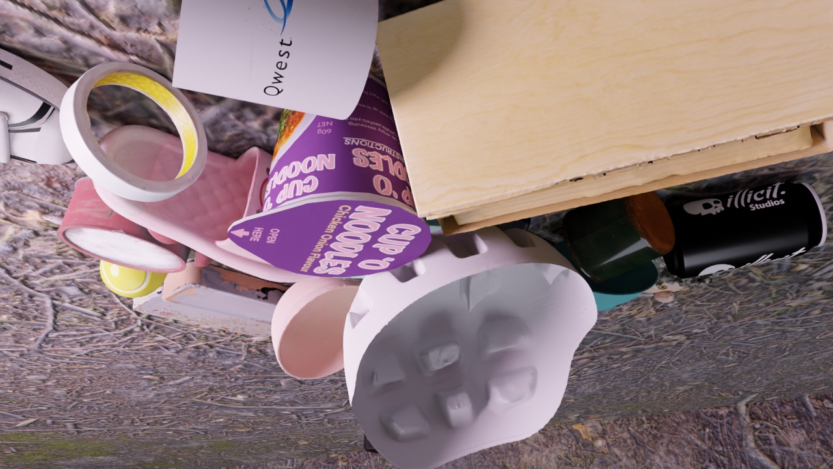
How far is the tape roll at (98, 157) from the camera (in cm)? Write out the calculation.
Endpoints: (60, 131), (204, 131)
True span ≈ 9.7 cm
Apparent span = 204 − 60 = 144 px
Focal length ≈ 600 px
Distance = focal length × true span / apparent span = 600 × 9.7 / 144 = 40.4 cm
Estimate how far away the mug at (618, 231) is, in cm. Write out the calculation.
Endpoints: (568, 252), (671, 217)
True span ≈ 11.4 cm
Apparent span = √((671 − 568)² + (252 − 217)²) = 109 px
Distance = focal length × true span / apparent span = 600 × 11.4 / 109 = 62.8 cm
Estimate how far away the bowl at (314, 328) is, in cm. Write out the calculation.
Endpoints: (314, 278), (314, 378)
True span ≈ 12.8 cm
Apparent span = 378 − 278 = 100 px
Distance = focal length × true span / apparent span = 600 × 12.8 / 100 = 76.8 cm
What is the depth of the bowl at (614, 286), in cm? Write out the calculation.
Endpoints: (554, 247), (657, 270)
True span ≈ 12.2 cm
Apparent span = √((657 − 554)² + (270 − 247)²) = 106 px
Distance = focal length × true span / apparent span = 600 × 12.2 / 106 = 69.1 cm
